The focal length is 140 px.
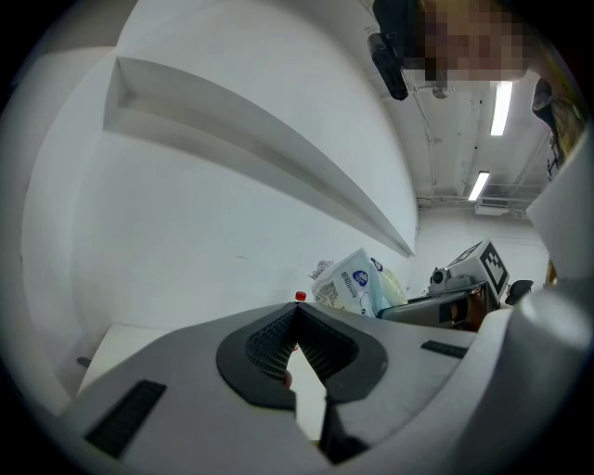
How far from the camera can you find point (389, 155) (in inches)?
44.94

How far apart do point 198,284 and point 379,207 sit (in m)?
1.082

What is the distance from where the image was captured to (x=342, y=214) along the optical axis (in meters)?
0.854

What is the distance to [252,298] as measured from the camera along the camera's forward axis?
502 mm

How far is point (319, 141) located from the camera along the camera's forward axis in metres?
0.458

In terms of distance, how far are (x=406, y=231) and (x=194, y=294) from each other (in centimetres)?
246.8

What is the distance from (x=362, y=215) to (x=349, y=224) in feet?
0.728

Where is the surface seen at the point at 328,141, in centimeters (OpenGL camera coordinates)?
(12.5, 37.6, -49.0)

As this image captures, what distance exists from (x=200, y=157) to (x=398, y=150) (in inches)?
91.46

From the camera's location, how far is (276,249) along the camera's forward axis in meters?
0.559

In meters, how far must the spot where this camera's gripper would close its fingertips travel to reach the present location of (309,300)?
0.667

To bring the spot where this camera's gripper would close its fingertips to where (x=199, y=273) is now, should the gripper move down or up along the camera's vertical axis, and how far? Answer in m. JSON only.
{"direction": "down", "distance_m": 0.064}

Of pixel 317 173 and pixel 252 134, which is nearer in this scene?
pixel 252 134

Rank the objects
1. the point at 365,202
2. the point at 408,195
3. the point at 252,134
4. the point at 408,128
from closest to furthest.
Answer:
the point at 252,134, the point at 365,202, the point at 408,128, the point at 408,195

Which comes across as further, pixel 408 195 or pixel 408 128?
pixel 408 195

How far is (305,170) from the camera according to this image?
62.4 centimetres

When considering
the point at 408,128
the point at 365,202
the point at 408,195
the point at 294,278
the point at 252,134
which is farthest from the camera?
the point at 408,195

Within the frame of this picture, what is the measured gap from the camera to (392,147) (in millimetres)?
1265

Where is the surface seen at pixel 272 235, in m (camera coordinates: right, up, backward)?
(-0.095, 0.002, -0.543)

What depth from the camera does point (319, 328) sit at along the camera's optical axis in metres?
0.081

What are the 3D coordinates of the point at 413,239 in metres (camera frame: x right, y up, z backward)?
(2.675, -0.096, -2.665)

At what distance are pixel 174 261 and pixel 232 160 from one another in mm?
368

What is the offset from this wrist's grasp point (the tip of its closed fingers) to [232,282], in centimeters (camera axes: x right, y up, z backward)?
(-23.2, -11.1, -34.1)

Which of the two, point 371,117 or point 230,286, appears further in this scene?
point 371,117

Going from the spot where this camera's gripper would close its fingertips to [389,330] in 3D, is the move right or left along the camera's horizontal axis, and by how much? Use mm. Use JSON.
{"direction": "right", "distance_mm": 40}

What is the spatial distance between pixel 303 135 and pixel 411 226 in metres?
2.922

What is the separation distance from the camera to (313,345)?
83 millimetres
